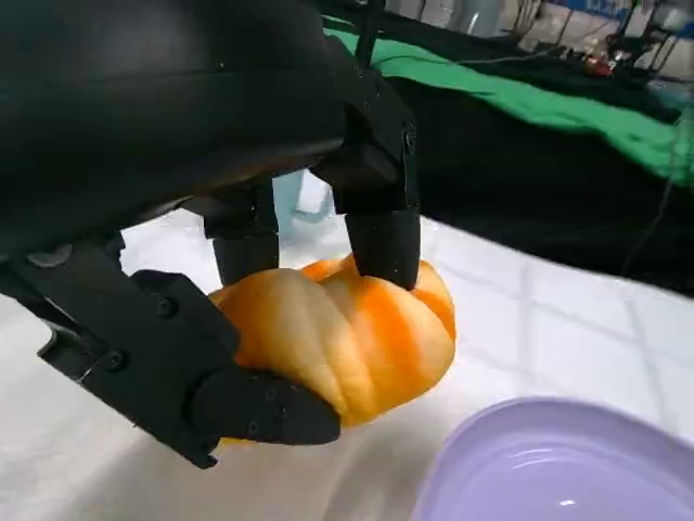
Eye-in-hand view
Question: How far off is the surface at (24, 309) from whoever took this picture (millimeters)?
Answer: around 222 mm

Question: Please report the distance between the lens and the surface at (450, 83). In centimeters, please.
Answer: around 57.0 cm

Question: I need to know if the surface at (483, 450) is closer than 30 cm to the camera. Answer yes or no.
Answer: yes

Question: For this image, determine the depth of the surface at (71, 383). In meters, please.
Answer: around 0.193 m

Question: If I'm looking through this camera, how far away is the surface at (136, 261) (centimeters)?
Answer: around 27.9 cm

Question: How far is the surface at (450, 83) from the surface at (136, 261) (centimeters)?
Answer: around 46.6 cm

